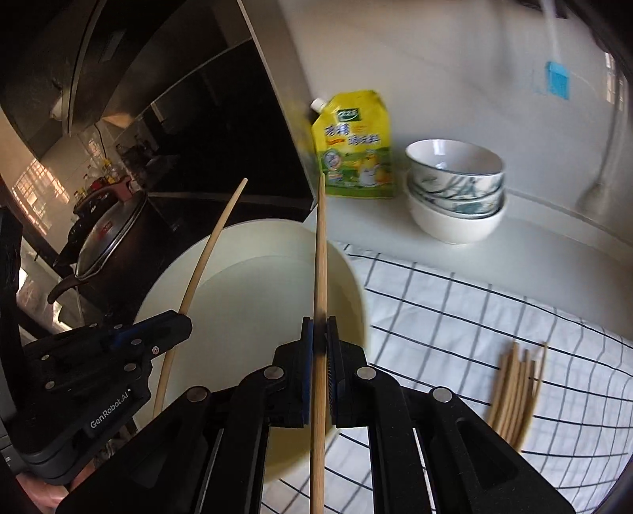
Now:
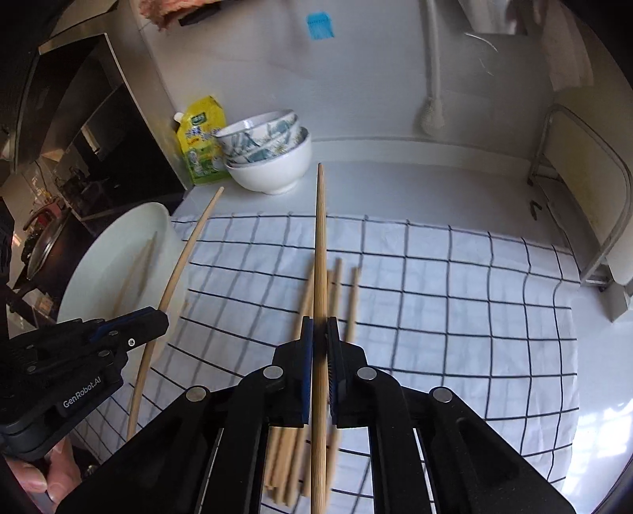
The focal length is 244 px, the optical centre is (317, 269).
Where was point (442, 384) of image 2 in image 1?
[569, 463]
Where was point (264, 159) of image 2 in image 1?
[473, 213]
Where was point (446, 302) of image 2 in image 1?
[587, 397]
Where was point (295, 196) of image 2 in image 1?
[473, 253]
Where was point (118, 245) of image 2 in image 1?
[221, 260]
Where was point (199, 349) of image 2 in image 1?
hidden
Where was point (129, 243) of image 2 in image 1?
[239, 260]
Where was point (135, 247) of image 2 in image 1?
[251, 270]
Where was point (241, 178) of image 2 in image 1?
[429, 222]
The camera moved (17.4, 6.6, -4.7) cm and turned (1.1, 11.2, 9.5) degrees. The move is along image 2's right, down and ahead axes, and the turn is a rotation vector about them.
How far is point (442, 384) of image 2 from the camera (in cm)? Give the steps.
Match in image 1: (569, 463)
Lens distortion: too large to triangulate
Estimated depth ≈ 16.9 cm
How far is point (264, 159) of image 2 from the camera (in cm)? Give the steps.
Match in image 1: (473, 213)
Lens distortion: too large to triangulate
Estimated depth ≈ 28.5 cm
